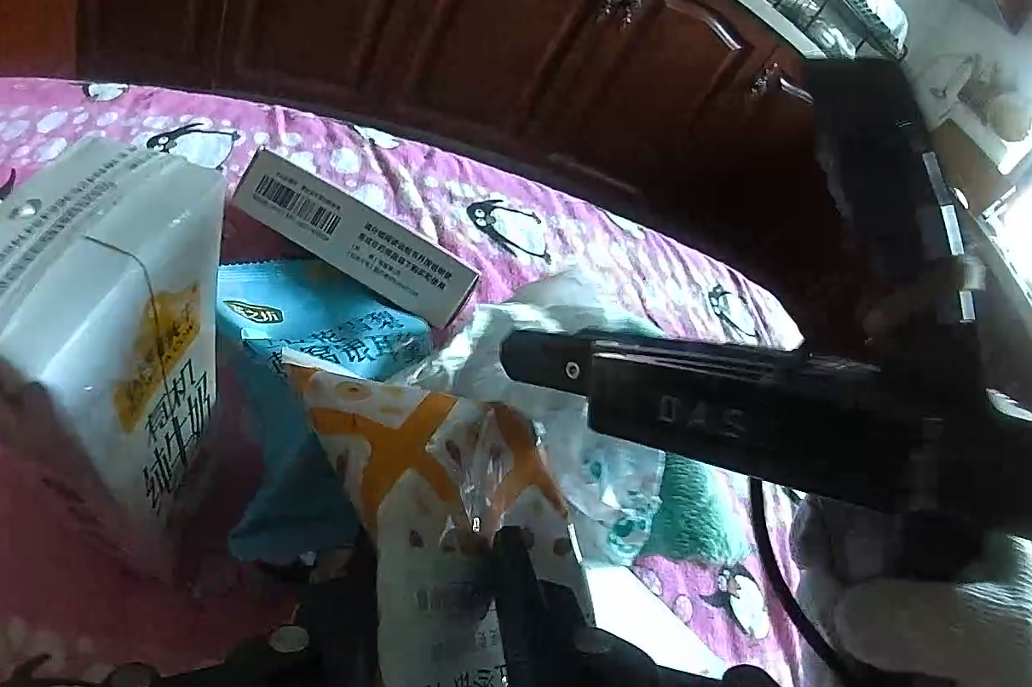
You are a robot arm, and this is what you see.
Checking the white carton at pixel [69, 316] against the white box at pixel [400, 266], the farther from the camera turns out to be the white box.
